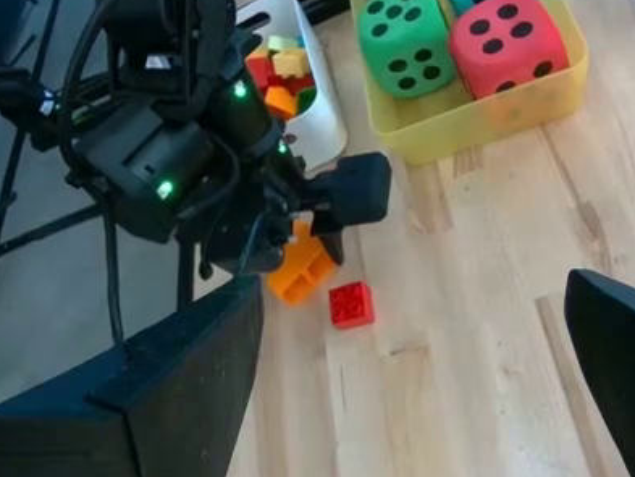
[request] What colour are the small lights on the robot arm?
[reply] The small lights on the arm are green.
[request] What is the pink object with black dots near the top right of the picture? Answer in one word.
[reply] Die
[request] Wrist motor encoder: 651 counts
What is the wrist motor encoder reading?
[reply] 651 counts
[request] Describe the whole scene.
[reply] A black robot arm reaches over a light wooden table and holds an orange block next to a small red one. Behind it are a white container of colourful blocks and a yellow tray holding large spotted dice. Dark gripper parts show at the lower left and right edges.
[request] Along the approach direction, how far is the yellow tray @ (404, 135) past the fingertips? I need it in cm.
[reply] About 35.7 centimeters.
